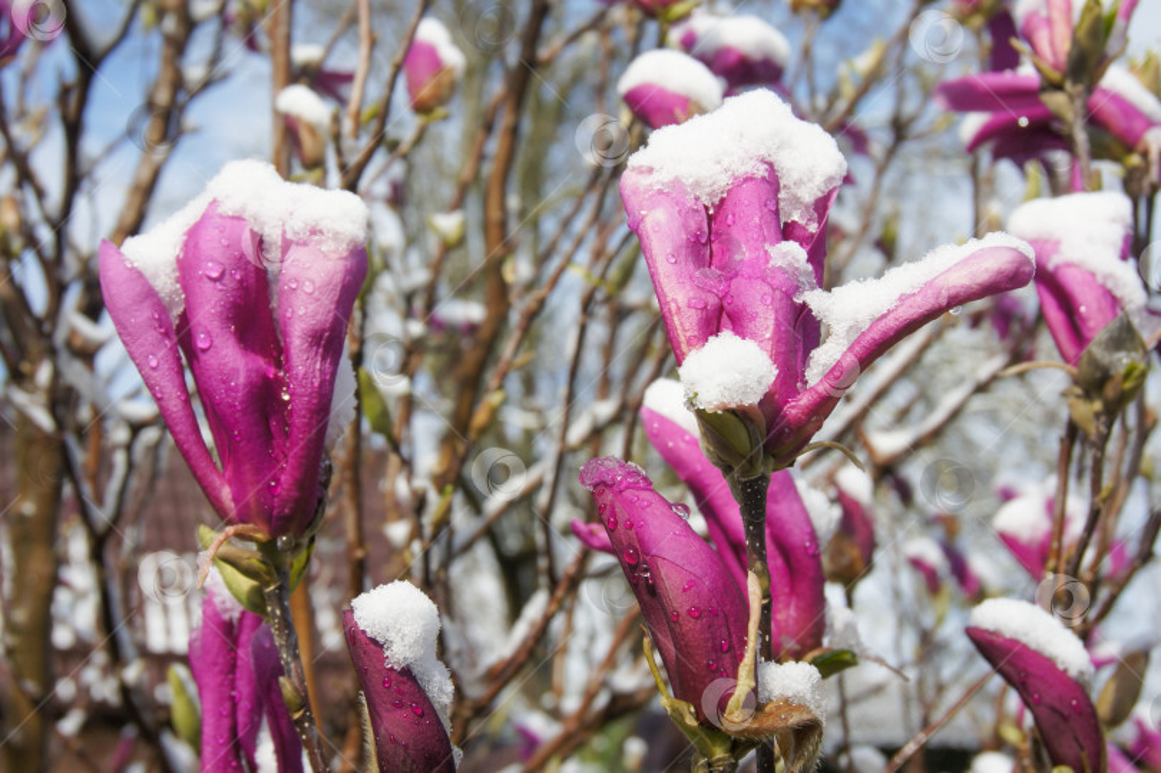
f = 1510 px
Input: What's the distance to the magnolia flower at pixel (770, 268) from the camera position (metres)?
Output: around 0.316 metres
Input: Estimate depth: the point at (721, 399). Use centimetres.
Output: around 30.2 centimetres
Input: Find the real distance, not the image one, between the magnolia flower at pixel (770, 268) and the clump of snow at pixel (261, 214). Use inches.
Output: around 4.6 inches
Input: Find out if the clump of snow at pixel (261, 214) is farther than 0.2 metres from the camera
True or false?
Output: true
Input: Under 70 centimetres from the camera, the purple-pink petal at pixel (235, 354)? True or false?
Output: true
